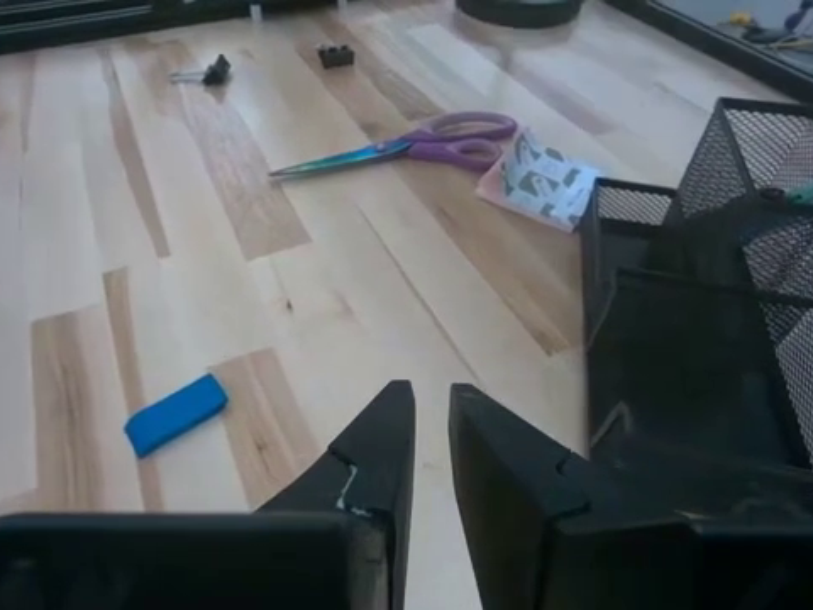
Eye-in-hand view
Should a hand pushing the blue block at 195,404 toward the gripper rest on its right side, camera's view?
no
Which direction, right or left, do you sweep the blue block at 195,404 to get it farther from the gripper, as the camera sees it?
left
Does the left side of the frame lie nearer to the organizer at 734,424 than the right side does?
no
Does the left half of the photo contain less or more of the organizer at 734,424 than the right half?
less
